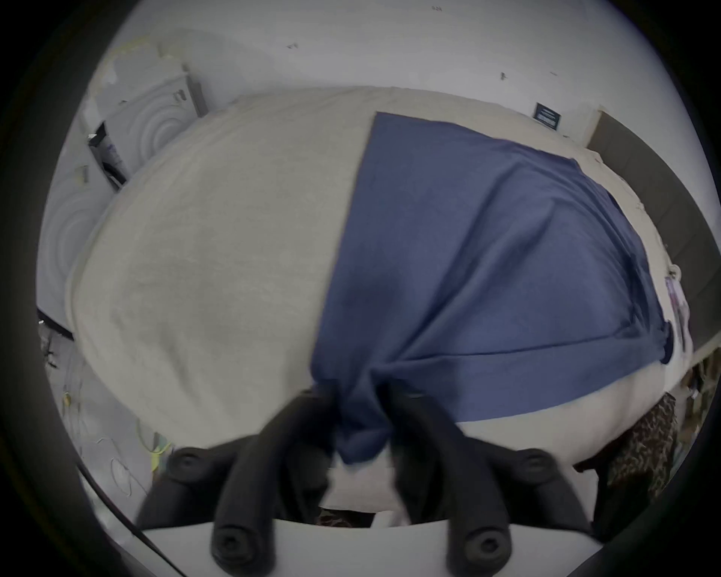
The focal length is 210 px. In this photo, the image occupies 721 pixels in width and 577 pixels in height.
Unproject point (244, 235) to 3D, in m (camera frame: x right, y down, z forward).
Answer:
(-0.110, -0.051, 0.177)

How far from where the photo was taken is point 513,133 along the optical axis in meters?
0.350

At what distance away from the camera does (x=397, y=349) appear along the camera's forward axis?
0.143m

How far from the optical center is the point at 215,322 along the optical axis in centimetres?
13.6

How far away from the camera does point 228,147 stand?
30.1 cm

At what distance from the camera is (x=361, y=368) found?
0.138 metres

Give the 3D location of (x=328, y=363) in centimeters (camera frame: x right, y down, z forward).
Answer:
(-2.3, 5.1, 14.0)

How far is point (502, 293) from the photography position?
0.161 meters

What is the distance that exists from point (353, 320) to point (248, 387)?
0.088 m

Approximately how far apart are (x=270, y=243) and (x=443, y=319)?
0.505 feet

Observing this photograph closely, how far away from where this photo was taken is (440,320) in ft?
0.488

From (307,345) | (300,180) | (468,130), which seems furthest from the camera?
(468,130)

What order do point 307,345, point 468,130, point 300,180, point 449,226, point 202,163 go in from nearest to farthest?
point 307,345 → point 449,226 → point 300,180 → point 202,163 → point 468,130

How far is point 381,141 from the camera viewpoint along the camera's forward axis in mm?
261

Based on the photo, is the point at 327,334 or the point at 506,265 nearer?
the point at 327,334

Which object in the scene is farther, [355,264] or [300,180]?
[300,180]

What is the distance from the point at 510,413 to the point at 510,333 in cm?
6.8

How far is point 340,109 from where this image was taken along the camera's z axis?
36.0 centimetres

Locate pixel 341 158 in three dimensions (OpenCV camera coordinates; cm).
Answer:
(-2.5, -16.6, 23.6)

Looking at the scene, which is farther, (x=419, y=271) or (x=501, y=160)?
(x=501, y=160)

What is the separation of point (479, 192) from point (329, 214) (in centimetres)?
15.4

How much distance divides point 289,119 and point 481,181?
1.347 feet

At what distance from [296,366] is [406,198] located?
175 mm
